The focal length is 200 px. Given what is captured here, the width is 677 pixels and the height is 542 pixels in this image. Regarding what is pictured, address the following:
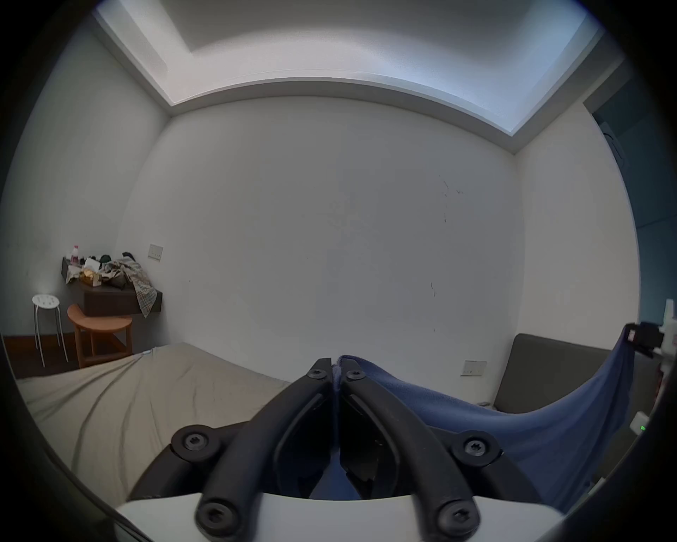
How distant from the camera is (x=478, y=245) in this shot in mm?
961

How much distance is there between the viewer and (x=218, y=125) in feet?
3.723

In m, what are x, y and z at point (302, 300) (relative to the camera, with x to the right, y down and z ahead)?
(-0.181, 0.139, 0.978)

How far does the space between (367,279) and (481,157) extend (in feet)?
3.922

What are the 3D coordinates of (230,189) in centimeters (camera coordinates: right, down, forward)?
(-66.9, -51.1, 106.0)

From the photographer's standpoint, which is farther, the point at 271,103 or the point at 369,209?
the point at 271,103

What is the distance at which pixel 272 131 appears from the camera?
109.4 cm

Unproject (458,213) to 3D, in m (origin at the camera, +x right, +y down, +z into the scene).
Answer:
(0.683, -0.336, 0.984)

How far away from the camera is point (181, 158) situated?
3.671 feet

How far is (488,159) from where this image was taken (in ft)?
3.310

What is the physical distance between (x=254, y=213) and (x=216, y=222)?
0.860 feet

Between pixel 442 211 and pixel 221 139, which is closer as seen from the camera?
pixel 442 211

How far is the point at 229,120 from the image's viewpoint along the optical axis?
113.3cm

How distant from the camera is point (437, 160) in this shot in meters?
1.021

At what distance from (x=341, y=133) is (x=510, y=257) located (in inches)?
51.61

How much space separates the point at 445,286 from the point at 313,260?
2.283 feet

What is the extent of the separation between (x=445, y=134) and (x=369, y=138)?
555 mm

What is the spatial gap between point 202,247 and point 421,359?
4.570 ft

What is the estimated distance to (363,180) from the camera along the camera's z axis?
102.6cm

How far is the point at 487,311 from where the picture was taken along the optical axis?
36.39 inches
